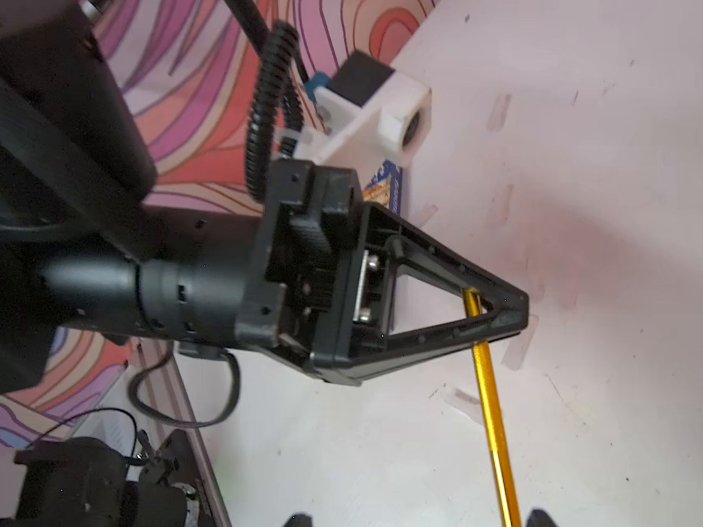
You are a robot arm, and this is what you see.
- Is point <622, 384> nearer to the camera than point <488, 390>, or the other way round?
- point <488, 390>
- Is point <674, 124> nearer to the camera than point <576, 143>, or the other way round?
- point <674, 124>
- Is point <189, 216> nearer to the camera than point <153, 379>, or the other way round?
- point <189, 216>
